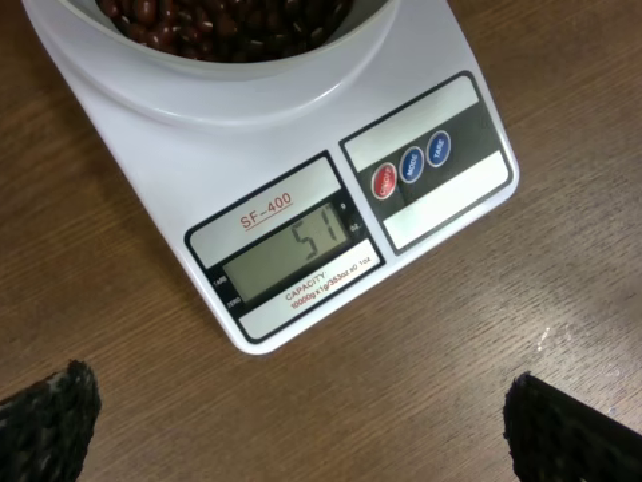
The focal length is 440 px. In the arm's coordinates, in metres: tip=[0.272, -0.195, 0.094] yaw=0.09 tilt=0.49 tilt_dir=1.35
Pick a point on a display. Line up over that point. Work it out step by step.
Display: at (313, 236)
Where the gripper would land: (274, 324)
Offset right in the picture ≈ 0.015 m
Offset up in the picture ≈ 0.038 m
Picture right, in the arm's axes = (cos(yaw), sin(yaw)) = (cos(0.09), sin(0.09)) = (0.996, 0.090)
Picture up, in the arm's axes = (-sin(yaw), cos(yaw)) = (-0.090, 0.996)
Move = offset right × picture right + offset up × picture up = 0.015 × (0.996, 0.090) + 0.038 × (-0.090, 0.996) = (0.012, 0.039) m
Goal = tip + move = (0.272, -0.195) + (0.012, 0.039) = (0.284, -0.156) m
Length of the move = √(0.012² + 0.039²) = 0.041 m
Already lined up (within 0.02 m)? 0.041 ≥ 0.02, so no
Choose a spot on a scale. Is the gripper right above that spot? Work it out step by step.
Scale: at (310, 172)
Where the gripper would land: (274, 324)
Offset right in the picture ≈ 0.014 m
Offset up in the picture ≈ 0.063 m
Picture right, in the arm's axes = (cos(yaw), sin(yaw)) = (cos(0.09), sin(0.09)) = (0.996, 0.090)
Picture up, in the arm's axes = (-sin(yaw), cos(yaw)) = (-0.090, 0.996)
Move = offset right × picture right + offset up × picture up = 0.014 × (0.996, 0.090) + 0.063 × (-0.090, 0.996) = (0.008, 0.064) m
Goal = tip + move = (0.272, -0.195) + (0.008, 0.064) = (0.280, -0.131) m
Length of the move = √(0.008² + 0.064²) = 0.064 m
Lined up (within 0.02 m)? 0.064 ≥ 0.02, so no
